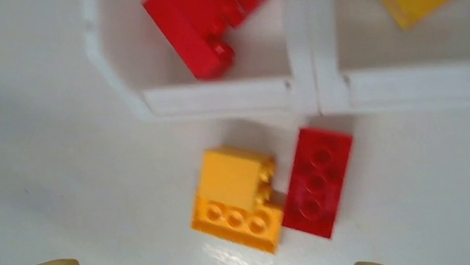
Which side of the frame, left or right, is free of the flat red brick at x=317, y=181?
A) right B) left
B) left
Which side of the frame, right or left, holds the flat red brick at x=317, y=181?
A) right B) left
A) right
